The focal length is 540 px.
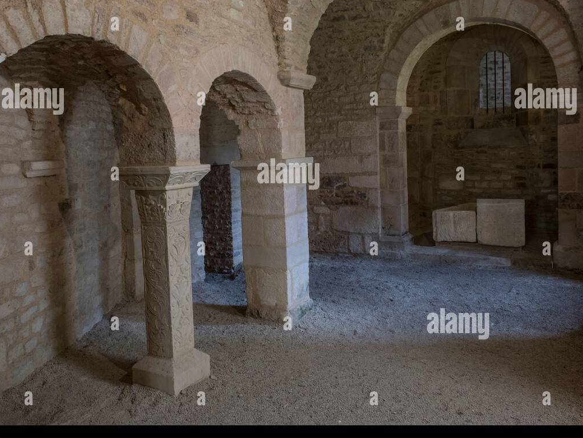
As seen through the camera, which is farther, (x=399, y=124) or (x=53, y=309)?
(x=399, y=124)

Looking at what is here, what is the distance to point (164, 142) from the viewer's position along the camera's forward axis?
353cm

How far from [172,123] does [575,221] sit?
4924mm

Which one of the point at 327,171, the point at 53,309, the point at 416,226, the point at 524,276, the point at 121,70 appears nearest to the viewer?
the point at 121,70

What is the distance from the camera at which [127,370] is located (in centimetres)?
399

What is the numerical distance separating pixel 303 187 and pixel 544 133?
5.63 metres

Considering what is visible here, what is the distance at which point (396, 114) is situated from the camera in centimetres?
723

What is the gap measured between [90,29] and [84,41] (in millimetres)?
133

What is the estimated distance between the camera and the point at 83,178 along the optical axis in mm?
4707

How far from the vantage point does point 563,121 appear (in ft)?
20.1

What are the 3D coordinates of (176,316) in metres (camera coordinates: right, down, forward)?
(-0.78, 0.66, 3.67)

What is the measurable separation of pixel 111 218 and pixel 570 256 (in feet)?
16.8

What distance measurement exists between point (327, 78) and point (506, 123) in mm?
3839

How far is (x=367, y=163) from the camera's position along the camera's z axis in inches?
293

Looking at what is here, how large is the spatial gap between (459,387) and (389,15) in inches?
196

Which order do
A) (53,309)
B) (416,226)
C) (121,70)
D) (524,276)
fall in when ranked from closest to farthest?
(121,70) < (53,309) < (524,276) < (416,226)

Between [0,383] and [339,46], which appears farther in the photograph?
[339,46]

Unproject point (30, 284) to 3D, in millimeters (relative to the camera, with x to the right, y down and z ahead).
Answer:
(-1950, 492, 4034)

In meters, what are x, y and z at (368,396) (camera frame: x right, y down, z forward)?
(0.49, 1.15, 3.53)

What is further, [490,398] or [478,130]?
[478,130]

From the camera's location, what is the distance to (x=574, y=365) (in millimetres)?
3822
